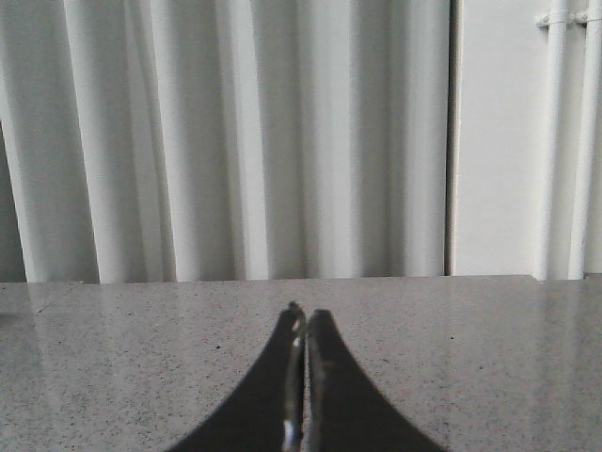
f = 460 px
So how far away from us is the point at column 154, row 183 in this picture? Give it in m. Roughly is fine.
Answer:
0.71
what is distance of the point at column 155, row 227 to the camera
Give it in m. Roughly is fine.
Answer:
0.73
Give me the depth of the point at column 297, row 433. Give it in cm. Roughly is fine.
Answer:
7
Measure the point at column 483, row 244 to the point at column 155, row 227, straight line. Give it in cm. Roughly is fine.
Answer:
50
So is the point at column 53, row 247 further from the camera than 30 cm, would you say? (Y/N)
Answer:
Y
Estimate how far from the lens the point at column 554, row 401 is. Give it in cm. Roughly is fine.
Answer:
38
